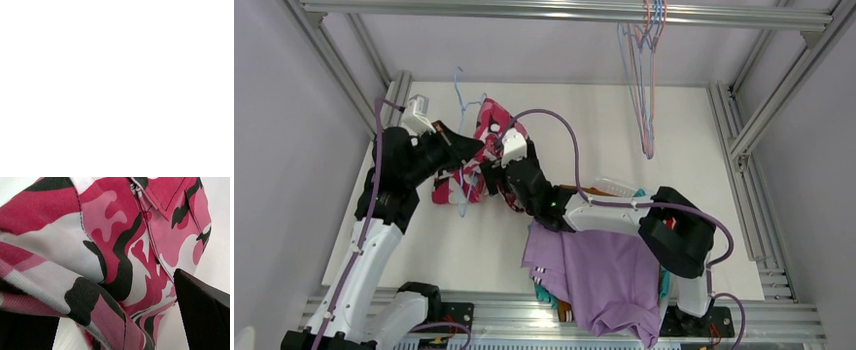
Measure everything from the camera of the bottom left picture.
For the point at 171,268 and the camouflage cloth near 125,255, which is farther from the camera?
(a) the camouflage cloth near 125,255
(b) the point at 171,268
b
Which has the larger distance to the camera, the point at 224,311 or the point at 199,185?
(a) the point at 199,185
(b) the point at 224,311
a
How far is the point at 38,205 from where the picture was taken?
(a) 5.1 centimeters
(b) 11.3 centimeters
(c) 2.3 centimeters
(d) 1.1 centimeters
b
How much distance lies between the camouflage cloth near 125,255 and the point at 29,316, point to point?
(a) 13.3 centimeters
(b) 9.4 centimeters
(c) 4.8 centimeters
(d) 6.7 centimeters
b
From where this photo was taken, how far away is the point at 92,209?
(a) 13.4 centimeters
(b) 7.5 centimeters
a
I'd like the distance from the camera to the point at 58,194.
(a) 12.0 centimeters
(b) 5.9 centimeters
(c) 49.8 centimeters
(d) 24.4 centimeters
a
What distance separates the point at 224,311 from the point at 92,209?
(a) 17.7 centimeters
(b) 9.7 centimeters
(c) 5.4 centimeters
b
